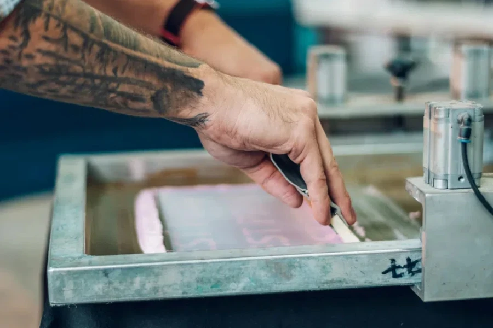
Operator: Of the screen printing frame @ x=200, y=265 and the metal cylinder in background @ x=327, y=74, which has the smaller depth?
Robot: The screen printing frame
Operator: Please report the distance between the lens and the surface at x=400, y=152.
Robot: 117.6 centimetres
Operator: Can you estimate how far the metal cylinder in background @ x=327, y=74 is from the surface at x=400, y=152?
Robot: 28.4 centimetres
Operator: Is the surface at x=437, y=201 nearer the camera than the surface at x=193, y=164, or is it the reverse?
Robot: The surface at x=437, y=201
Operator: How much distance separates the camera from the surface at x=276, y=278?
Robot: 82.7 centimetres
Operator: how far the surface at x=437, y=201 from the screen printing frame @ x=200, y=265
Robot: 20.6 centimetres
